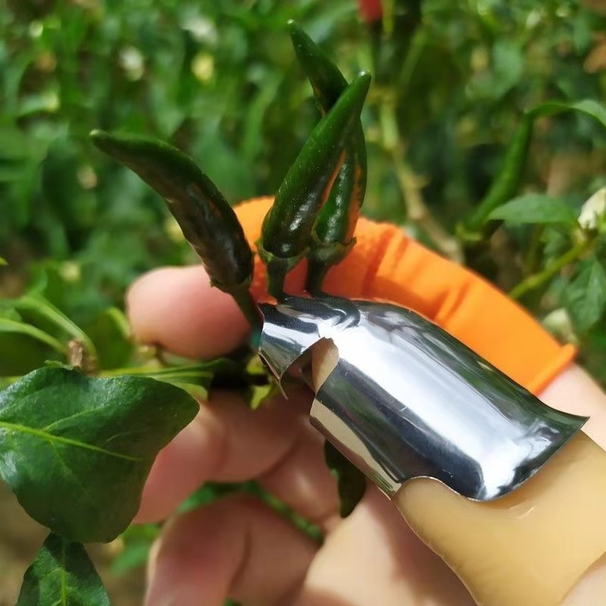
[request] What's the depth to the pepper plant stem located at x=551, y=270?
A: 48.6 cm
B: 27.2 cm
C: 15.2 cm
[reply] B
